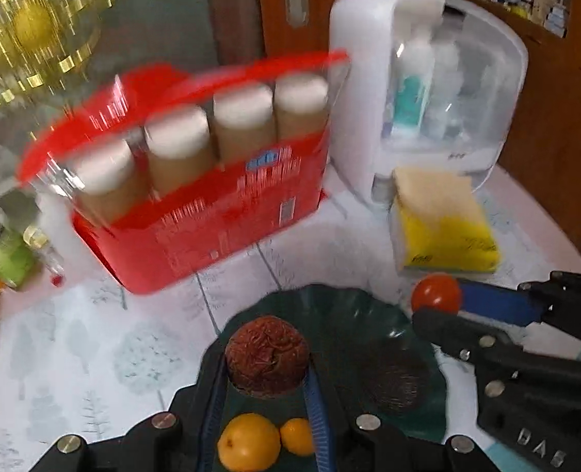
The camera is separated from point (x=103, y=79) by thirty-four centimetres.
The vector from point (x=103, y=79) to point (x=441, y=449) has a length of forty-nine centimetres.
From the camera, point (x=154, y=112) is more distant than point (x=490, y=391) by fifteen centimetres.
